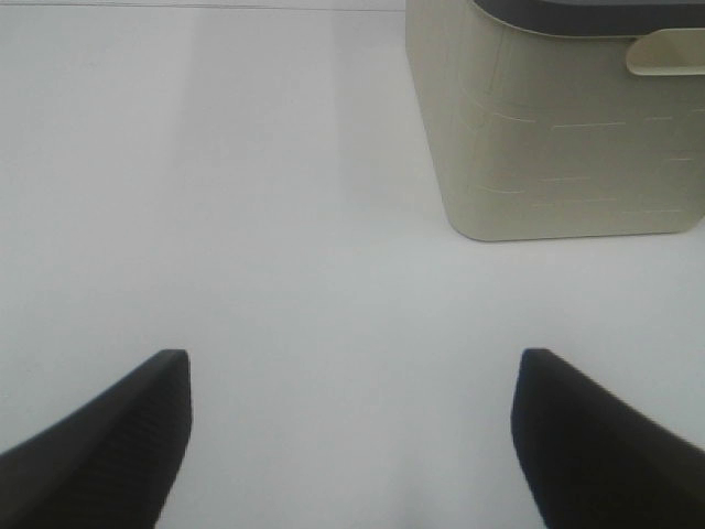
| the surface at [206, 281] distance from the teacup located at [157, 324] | not in view |
| lens-to-beige bin located at [551, 133] distance | 0.364 metres |
